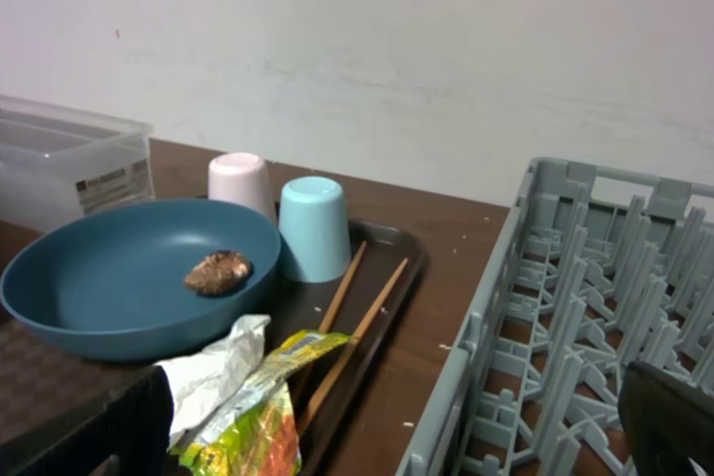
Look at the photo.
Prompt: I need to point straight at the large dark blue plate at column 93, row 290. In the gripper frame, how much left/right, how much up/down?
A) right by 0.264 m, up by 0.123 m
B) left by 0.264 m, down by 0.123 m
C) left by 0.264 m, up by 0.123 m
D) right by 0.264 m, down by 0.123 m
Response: B

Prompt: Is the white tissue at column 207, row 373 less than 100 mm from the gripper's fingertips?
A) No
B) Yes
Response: A

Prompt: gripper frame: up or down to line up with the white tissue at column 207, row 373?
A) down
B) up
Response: A

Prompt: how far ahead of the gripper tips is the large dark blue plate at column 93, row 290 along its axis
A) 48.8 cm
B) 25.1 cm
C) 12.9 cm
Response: B

